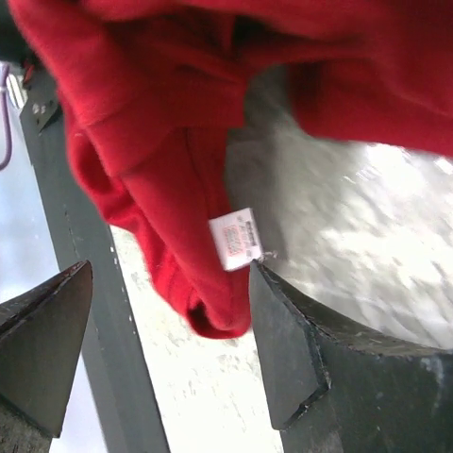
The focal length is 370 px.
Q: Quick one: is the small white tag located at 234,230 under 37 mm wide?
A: yes
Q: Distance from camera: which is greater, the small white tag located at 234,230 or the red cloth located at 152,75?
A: I think the small white tag.
